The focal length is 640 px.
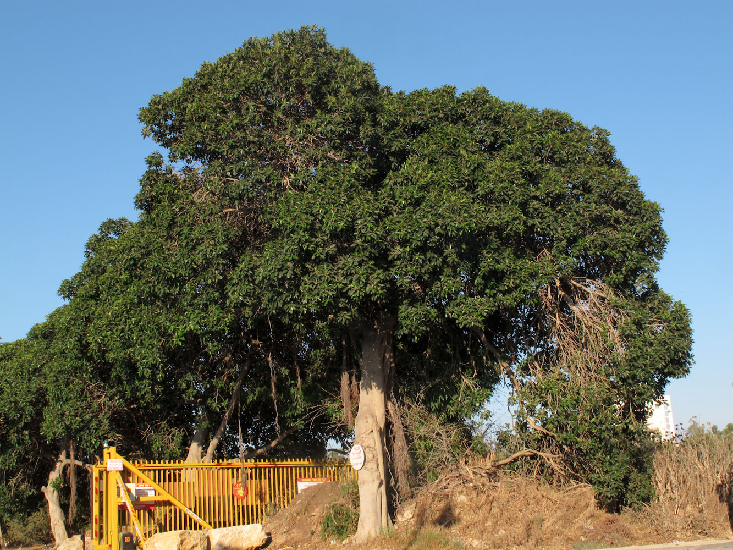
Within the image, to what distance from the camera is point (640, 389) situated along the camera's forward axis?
12.9 meters

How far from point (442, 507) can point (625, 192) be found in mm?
8272

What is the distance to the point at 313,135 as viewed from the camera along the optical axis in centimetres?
1423

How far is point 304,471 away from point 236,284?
6.05 metres

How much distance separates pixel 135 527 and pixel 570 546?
884cm

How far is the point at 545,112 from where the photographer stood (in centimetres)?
1558

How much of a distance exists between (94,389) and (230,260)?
21.4 feet

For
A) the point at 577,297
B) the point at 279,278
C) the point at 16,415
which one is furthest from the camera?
the point at 16,415

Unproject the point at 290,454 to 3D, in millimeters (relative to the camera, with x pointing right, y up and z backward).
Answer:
(-2443, -5762, -20562)

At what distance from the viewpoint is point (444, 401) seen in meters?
16.1

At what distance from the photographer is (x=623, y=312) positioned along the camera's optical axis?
13.7 metres

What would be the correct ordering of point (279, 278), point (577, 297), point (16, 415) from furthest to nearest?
point (16, 415) → point (577, 297) → point (279, 278)

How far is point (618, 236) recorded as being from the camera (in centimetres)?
1366

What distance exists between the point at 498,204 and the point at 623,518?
7.31 meters

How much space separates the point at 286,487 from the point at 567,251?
891 centimetres

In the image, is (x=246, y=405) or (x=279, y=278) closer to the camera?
(x=279, y=278)

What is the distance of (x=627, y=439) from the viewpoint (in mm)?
13227

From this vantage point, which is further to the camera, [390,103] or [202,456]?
[202,456]

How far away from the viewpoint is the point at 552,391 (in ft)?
44.9

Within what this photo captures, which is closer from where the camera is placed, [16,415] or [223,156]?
[223,156]

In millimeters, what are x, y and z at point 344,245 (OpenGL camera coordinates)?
(-449, 601, -13047)

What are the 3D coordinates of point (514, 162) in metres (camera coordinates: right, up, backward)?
(3.25, 2.47, -14.05)

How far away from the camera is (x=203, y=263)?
13.5 m
